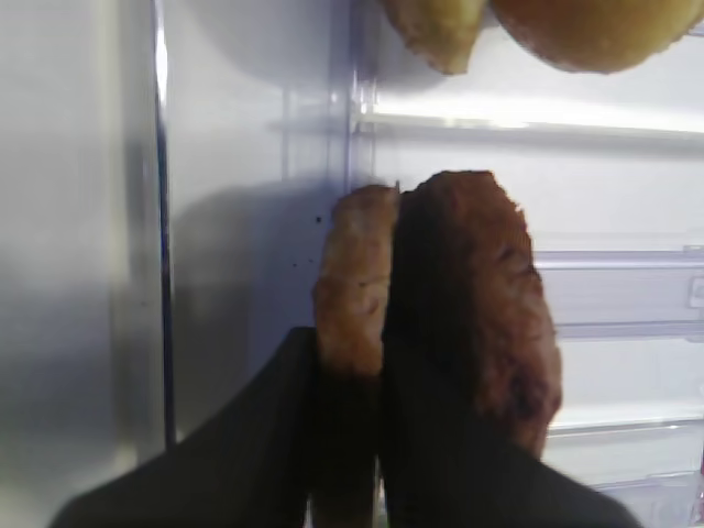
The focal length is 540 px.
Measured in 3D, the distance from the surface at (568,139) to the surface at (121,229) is 15.4cm.
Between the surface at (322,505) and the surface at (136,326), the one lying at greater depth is the surface at (136,326).
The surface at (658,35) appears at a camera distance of 10.9cm.
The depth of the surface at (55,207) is 16.4cm.
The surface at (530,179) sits 19.3cm from the camera.
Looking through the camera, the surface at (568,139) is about 19.3cm away.
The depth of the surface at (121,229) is 16.9cm.
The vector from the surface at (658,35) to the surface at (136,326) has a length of 16.3cm.
